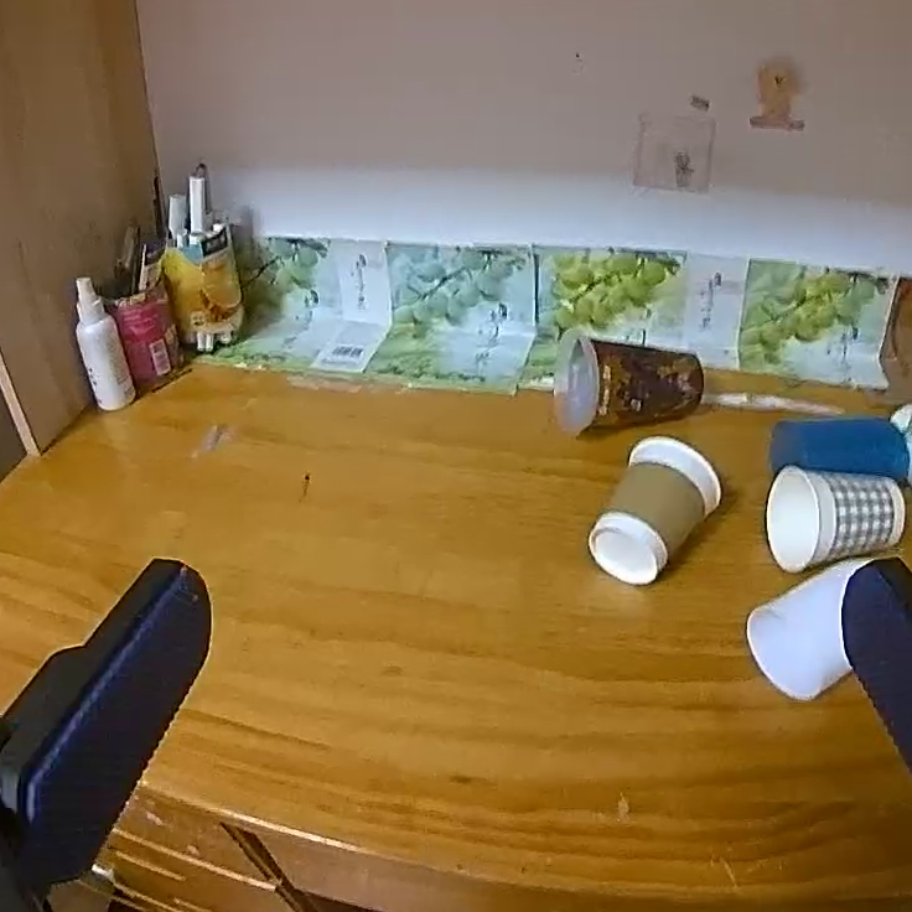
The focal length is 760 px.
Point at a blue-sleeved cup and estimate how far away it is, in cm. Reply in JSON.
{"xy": [882, 454], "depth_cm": 53.2}
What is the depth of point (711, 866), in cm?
31.5
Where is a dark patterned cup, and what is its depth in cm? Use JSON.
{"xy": [627, 379], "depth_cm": 60.5}
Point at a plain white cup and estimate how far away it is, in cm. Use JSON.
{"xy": [802, 628], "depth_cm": 38.6}
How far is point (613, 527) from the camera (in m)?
0.475
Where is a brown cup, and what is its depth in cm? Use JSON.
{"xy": [653, 507], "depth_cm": 48.2}
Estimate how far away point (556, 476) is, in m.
0.591
